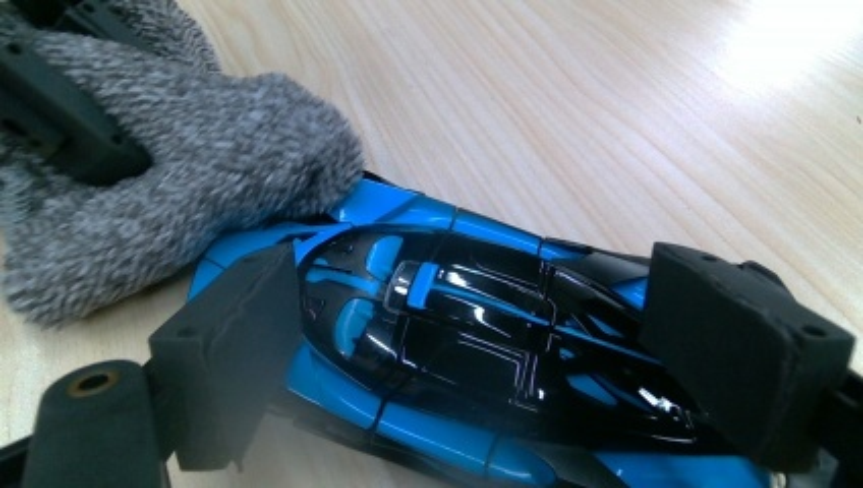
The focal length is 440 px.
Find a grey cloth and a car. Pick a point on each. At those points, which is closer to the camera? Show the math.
Grey cloth: pixel (249, 145), depth ≈ 11.8 cm
Car: pixel (471, 371), depth ≈ 9.3 cm
Comparison: 9.3 < 11.8
Closer to the camera: car
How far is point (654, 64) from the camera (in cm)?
20.7
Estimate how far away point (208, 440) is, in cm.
6.2
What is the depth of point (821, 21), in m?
0.237
